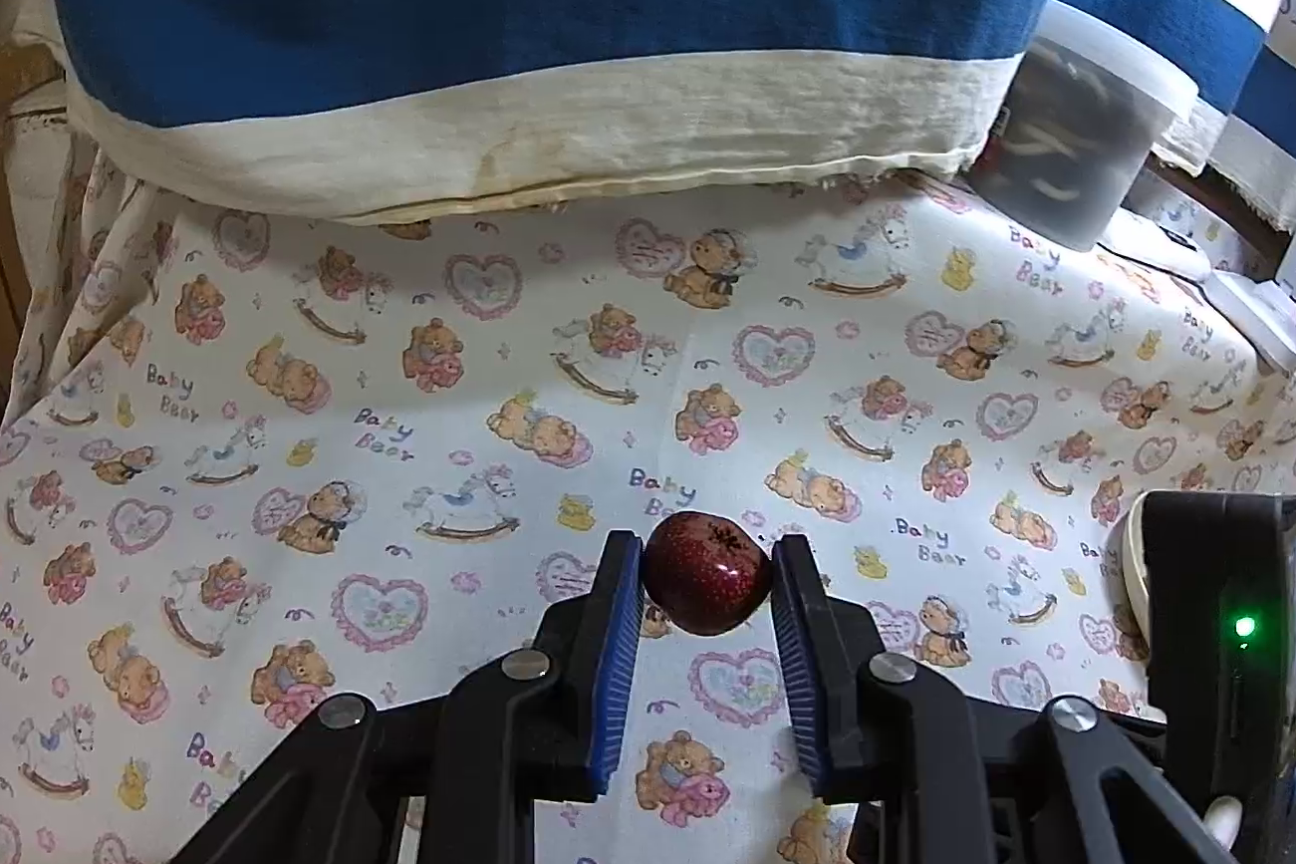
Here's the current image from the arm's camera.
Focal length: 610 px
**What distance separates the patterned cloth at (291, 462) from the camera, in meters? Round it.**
0.23

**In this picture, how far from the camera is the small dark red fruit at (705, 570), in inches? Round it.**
4

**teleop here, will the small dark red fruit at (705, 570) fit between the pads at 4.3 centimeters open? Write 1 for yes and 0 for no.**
1

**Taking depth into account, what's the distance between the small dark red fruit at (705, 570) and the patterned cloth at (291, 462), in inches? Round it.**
8

